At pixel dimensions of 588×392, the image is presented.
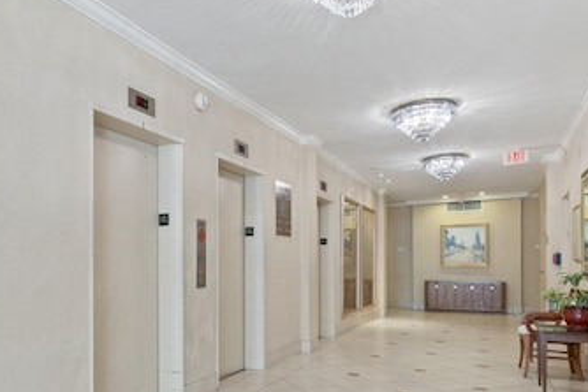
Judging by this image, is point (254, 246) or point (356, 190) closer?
point (254, 246)

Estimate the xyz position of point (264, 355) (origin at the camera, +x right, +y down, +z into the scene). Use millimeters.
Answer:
(-364, 1948, 5856)

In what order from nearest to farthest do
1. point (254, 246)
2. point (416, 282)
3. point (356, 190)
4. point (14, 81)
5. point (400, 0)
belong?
1. point (14, 81)
2. point (400, 0)
3. point (254, 246)
4. point (356, 190)
5. point (416, 282)

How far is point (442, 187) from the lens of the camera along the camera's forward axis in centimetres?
1273

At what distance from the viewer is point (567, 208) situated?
8.64 meters

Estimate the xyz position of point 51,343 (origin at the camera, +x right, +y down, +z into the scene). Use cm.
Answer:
(-151, 92, 281)

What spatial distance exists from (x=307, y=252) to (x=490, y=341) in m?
3.79

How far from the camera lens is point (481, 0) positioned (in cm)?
393

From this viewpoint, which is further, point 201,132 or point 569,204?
point 569,204

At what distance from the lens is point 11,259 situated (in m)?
2.60

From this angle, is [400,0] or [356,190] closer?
[400,0]

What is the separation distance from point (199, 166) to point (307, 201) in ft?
9.50

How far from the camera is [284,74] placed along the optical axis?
16.4 feet

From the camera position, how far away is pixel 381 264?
12507 mm

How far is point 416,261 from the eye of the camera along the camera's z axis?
14.9 m

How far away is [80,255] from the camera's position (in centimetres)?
312

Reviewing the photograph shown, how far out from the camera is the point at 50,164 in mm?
2959

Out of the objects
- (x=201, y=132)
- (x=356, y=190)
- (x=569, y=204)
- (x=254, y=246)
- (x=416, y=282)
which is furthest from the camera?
(x=416, y=282)

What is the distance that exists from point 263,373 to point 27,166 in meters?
3.80

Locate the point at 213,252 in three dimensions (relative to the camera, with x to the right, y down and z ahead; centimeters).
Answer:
(-82, 57, 490)

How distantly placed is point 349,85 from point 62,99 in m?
3.09

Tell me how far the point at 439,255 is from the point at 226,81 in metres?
11.0

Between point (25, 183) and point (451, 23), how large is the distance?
3.30 metres
